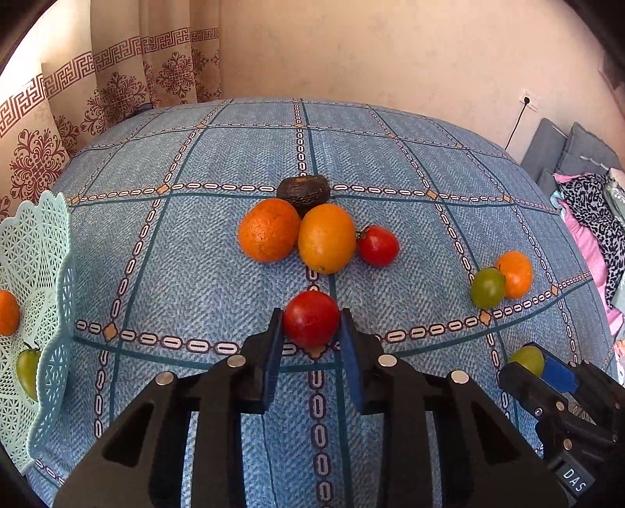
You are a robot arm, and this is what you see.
the small red tomato at (311, 318)–the green tomato at (489, 283) distance	12.0cm
depth reading for the small red tomato at (311, 318)	10.7cm
estimated width of the small red tomato at (311, 318)	2.7cm
the green tomato at (489, 283) camera range	12.6cm
